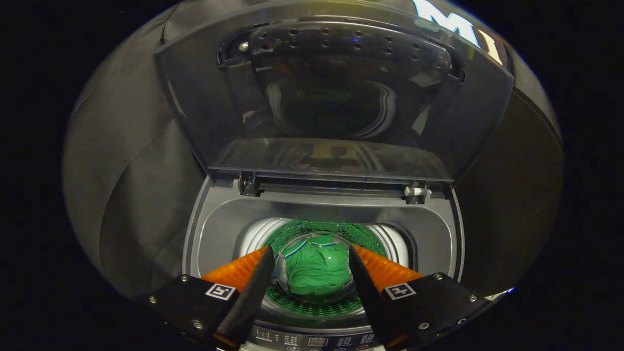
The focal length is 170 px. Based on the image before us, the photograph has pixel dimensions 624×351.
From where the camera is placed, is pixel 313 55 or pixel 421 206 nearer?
pixel 313 55

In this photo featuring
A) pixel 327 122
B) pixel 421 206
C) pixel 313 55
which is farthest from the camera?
pixel 421 206

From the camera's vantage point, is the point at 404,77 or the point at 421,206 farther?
the point at 421,206

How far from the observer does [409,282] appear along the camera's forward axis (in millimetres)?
66

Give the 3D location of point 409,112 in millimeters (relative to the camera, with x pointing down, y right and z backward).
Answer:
(-64, 85, -125)

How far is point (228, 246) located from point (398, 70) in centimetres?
30.1

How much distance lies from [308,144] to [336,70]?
0.298 ft

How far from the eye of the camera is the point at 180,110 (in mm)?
134

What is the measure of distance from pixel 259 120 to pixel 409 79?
0.455 feet

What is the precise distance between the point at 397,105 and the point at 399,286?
0.492 ft

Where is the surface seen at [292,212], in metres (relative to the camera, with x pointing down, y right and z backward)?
(0.060, -0.027, -0.235)

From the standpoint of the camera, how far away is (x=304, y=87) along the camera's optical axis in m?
0.120

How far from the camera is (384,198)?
0.697 ft

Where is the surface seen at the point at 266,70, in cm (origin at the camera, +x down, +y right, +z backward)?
(-9.2, -3.5, -10.7)

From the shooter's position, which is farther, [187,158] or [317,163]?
[187,158]

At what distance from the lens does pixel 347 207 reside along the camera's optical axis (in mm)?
206

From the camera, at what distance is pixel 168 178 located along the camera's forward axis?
16.86 inches

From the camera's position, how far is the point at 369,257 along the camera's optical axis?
119mm

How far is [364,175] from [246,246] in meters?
0.218

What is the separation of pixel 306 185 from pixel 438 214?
0.617 feet

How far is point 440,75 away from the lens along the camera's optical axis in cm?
8.4

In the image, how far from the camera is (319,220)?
0.809 ft

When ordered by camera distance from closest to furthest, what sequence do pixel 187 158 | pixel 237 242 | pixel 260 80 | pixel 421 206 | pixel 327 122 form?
pixel 260 80
pixel 327 122
pixel 421 206
pixel 237 242
pixel 187 158
